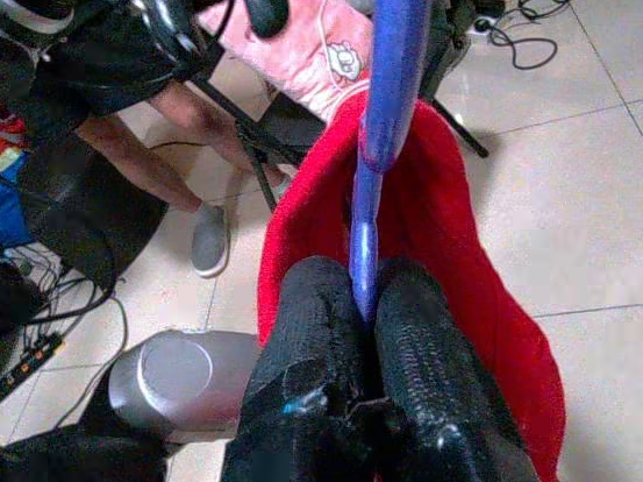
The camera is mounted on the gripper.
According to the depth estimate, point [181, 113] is 105 cm from the camera.
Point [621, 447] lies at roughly 74 cm from the camera.
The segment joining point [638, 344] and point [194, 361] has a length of 79 cm.
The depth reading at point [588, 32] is 127 cm.
